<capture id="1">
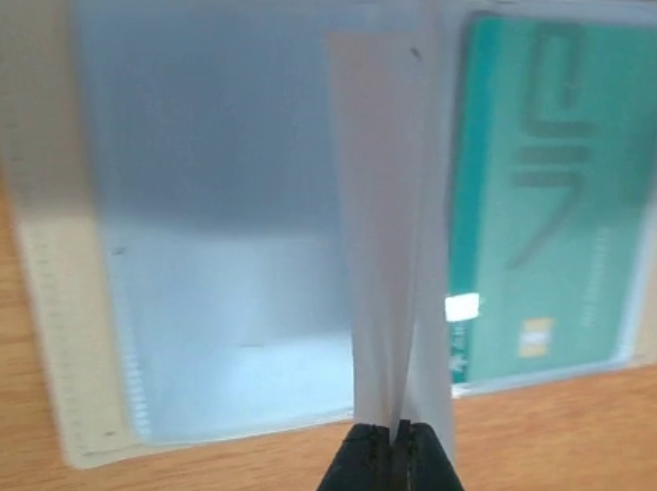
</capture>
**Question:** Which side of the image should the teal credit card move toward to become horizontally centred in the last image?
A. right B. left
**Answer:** B.

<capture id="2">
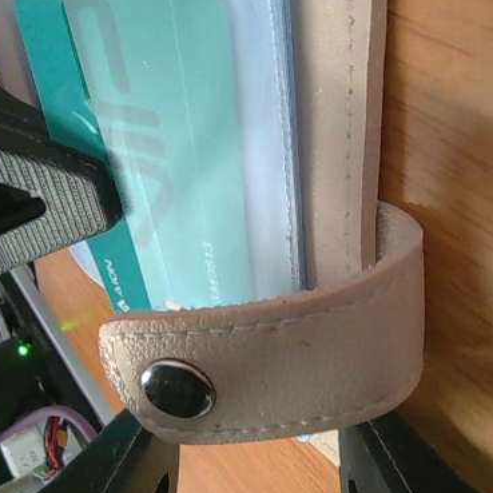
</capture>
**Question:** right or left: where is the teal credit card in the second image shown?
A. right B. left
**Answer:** B.

